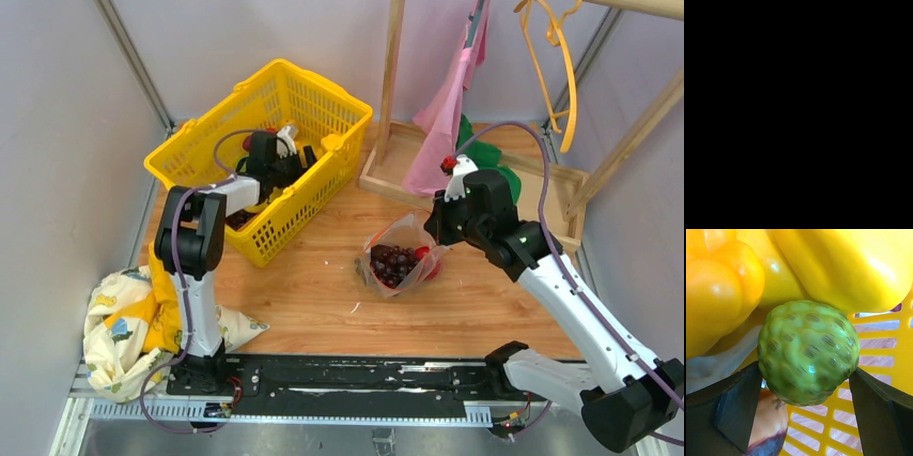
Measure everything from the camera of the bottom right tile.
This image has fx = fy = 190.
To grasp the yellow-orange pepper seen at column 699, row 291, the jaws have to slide left.
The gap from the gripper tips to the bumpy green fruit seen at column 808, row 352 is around 4.5 centimetres.
